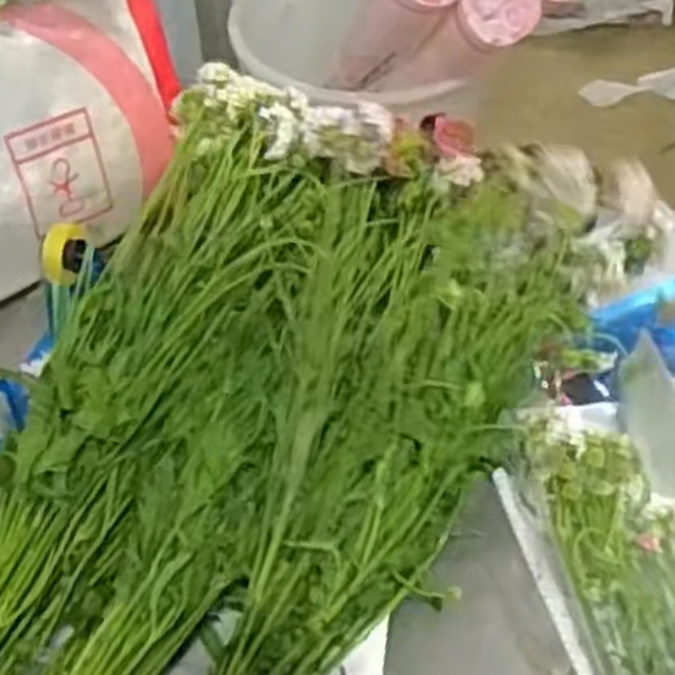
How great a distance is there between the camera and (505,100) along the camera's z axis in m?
2.442

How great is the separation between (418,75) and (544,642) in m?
1.306

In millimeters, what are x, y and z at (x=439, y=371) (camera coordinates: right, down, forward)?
(70, 24, 694)

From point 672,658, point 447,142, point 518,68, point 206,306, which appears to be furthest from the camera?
point 518,68

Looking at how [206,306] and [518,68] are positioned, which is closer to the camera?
[206,306]

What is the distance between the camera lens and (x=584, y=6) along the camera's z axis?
271.0cm

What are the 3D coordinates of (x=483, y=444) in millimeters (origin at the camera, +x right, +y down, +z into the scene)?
(108, 80, 741)

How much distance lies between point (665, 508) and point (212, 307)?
0.356m

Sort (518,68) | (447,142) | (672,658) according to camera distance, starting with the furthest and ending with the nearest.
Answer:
1. (518,68)
2. (447,142)
3. (672,658)

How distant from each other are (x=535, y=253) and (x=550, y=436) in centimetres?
16.9

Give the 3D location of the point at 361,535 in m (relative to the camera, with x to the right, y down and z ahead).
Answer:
(0.014, 0.125, 0.619)

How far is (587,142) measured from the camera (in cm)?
239.4

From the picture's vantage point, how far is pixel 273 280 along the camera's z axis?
762 millimetres

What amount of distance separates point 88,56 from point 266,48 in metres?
1.294

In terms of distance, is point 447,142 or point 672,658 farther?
point 447,142

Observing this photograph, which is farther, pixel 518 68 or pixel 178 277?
pixel 518 68

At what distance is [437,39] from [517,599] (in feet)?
3.971

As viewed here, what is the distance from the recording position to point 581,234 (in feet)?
2.640

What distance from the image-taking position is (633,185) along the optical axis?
77.0 cm

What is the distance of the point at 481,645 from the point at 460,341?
0.699 ft

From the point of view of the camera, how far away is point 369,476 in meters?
0.634

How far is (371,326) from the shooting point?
0.740m

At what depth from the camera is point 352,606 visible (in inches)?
25.39
